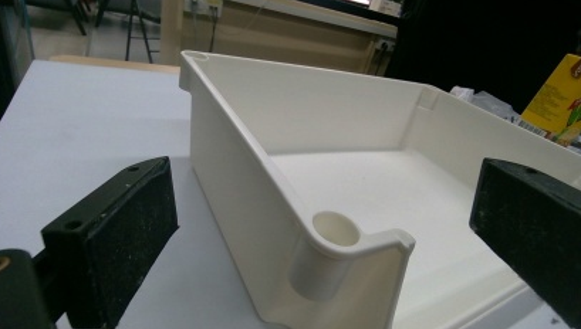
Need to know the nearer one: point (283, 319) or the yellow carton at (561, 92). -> point (283, 319)
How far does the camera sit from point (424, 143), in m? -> 0.372
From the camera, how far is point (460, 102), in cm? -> 33.7
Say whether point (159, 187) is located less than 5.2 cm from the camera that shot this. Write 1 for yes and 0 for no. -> 0
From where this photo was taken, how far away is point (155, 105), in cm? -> 33.3
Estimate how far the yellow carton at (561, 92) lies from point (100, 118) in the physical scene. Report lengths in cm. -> 50.2
